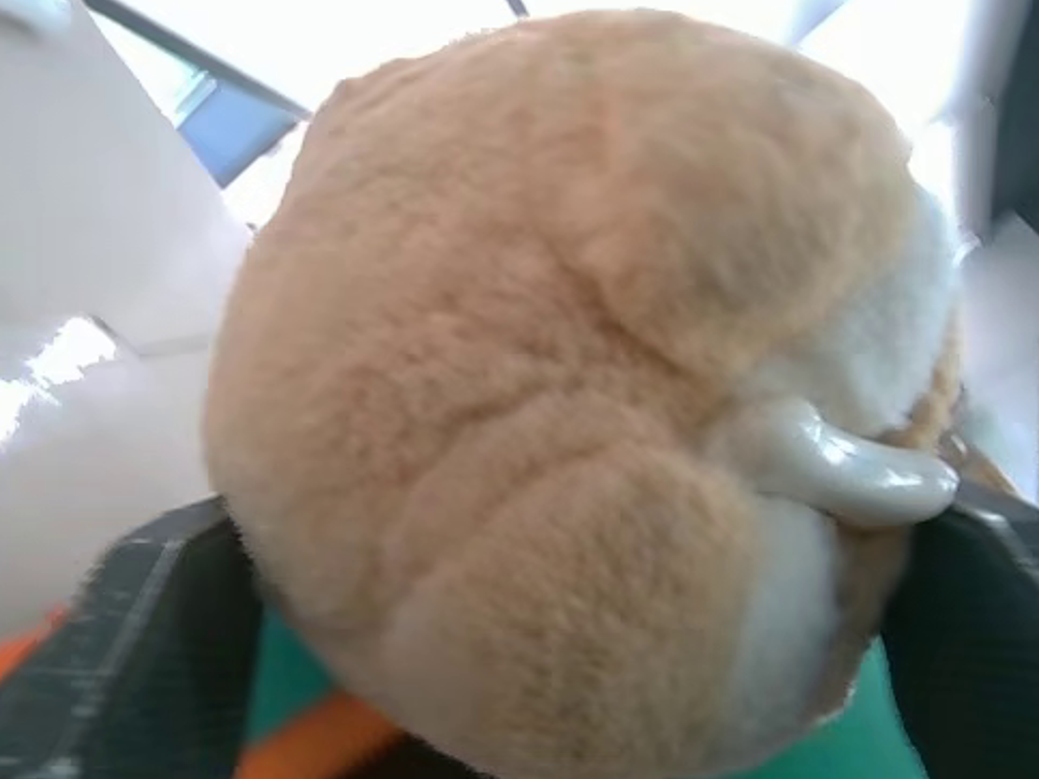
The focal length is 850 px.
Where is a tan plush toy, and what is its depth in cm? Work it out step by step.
Location: (580, 393)
Opposite edges: (422, 736), (759, 41)
Size in the image = sqrt((759 - 422)^2 + (736 - 41)^2) = 772 px
Physical size ≈ 7.1 cm
Depth = focal length * physical size / size in the image = 850 * 7.1 / 772 = 7.8 cm
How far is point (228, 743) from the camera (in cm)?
8.4
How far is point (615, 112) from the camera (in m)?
0.08
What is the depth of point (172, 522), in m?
0.08
